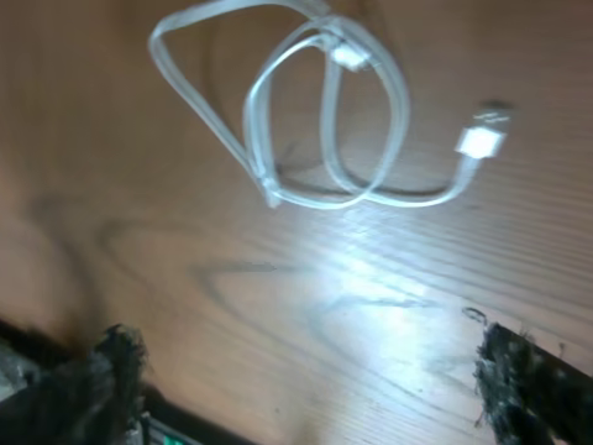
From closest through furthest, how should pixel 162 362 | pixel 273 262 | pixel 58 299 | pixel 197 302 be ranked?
pixel 273 262 → pixel 197 302 → pixel 162 362 → pixel 58 299

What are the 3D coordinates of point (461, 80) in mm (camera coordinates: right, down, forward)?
(87, -75, 210)

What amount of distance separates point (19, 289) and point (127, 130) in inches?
10.79

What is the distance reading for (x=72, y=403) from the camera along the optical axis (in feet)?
0.236

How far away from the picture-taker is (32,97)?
343 mm

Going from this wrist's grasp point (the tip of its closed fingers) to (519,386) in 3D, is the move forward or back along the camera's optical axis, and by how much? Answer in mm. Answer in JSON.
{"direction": "back", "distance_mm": 18}

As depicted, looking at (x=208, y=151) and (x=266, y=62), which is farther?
(x=208, y=151)

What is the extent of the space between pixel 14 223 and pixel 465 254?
0.431 metres

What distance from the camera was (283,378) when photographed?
33.2cm

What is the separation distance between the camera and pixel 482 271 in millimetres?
238

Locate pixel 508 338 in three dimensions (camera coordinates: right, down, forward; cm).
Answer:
(4.5, 2.4, 8.4)

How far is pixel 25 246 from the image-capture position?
1.381ft

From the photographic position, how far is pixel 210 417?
1.274 feet

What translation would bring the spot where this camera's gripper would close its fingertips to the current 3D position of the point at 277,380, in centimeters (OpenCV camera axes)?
(-1.7, 9.7, 24.1)

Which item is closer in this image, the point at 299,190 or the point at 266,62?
the point at 266,62

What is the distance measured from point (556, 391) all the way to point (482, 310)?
19.5cm

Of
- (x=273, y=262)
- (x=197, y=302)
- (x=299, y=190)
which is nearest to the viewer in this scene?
(x=299, y=190)

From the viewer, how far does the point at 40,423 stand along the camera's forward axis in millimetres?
64

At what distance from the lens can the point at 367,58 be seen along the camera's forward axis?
224 mm

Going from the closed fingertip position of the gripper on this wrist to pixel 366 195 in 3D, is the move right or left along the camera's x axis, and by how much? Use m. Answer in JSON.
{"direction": "right", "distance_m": 0.043}

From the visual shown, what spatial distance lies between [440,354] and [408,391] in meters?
0.042

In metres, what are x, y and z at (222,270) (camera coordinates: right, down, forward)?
(-0.058, 0.038, 0.320)

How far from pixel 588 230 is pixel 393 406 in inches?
7.03

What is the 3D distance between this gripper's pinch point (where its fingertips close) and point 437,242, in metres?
0.172

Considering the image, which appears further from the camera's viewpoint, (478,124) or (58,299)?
(58,299)

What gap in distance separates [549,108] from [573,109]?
0.42 inches

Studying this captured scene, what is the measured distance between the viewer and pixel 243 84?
26.0cm
